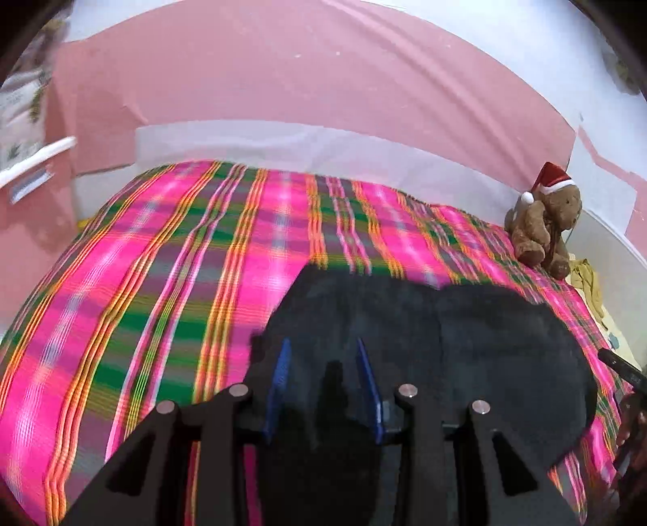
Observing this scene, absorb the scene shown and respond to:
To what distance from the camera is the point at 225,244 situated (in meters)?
0.373

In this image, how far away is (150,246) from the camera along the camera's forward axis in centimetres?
32.1

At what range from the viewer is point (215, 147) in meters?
0.619

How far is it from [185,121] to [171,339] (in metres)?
0.668

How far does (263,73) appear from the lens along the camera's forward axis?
49.8 centimetres

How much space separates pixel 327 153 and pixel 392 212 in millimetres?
263

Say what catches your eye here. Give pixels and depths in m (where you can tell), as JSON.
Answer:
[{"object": "pink plaid bedsheet", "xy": [162, 283], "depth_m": 0.277}, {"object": "teddy bear", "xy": [546, 227]}, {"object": "large black garment", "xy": [445, 336]}]

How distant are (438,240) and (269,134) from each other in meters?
0.544

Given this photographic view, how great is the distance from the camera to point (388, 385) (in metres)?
0.080

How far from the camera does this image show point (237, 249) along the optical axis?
0.370 meters

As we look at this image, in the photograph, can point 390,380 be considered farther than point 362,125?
No

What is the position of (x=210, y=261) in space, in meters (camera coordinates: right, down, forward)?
(-0.157, -0.023, 0.334)

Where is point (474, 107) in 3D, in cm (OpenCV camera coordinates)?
(50.3, -55.4, 55.0)

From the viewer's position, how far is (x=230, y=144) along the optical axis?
0.620 m

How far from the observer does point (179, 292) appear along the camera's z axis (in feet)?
0.906

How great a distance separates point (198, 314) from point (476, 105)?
932 millimetres

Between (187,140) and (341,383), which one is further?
(187,140)
